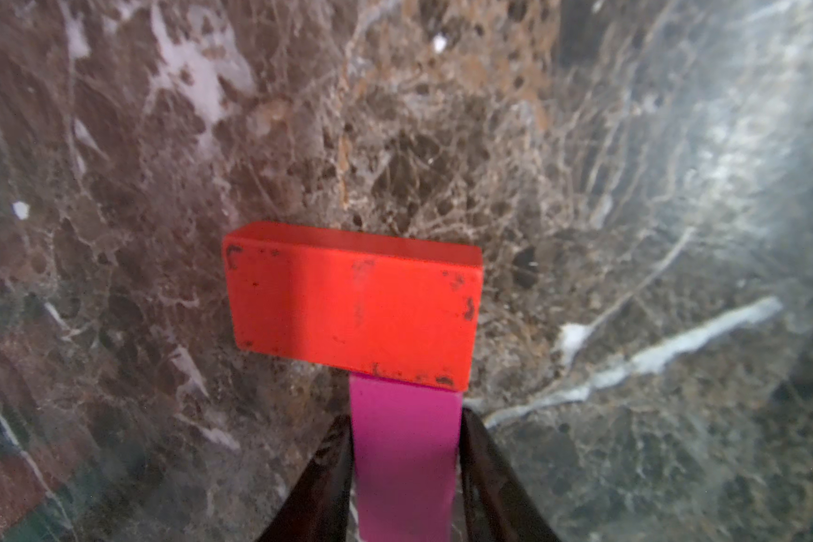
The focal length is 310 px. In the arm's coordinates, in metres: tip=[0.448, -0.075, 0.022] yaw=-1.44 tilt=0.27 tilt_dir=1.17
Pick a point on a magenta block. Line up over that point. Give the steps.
Magenta block: pixel (404, 461)
Where the gripper would land: (405, 430)
Offset right in the picture ~ 0.001 m
Offset up in the picture ~ 0.001 m
Picture right, in the arm's axes = (cos(yaw), sin(yaw)) = (cos(-1.44), sin(-1.44)) = (0.130, -0.991)
Picture up, in the arm's axes = (-sin(yaw), cos(yaw)) = (0.991, 0.130)
Move = offset right * picture right + offset up * picture up = 0.001 * (0.130, -0.991) + 0.001 * (0.991, 0.130) = (0.001, -0.001) m
New position = tip + move = (0.448, -0.075) + (0.001, -0.001) = (0.449, -0.076) m
Length of the move = sqrt(0.001**2 + (-0.001)**2) = 0.001 m
Lined up to begin with (within 0.02 m)? 0.001 < 0.02, so yes
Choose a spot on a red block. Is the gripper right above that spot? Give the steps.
Red block: pixel (352, 300)
Where the gripper would land: (405, 430)
Offset right in the picture ~ -0.010 m
Offset up in the picture ~ 0.045 m
Picture right, in the arm's axes = (cos(yaw), sin(yaw)) = (cos(-1.44), sin(-1.44)) = (0.130, -0.991)
Picture up, in the arm's axes = (-sin(yaw), cos(yaw)) = (0.991, 0.130)
Move = offset right * picture right + offset up * picture up = -0.010 * (0.130, -0.991) + 0.045 * (0.991, 0.130) = (0.043, 0.016) m
New position = tip + move = (0.448, -0.075) + (0.043, 0.016) = (0.491, -0.059) m
Length of the move = sqrt(0.043**2 + 0.016**2) = 0.046 m
Lined up (within 0.02 m)? 0.046 >= 0.02, so no
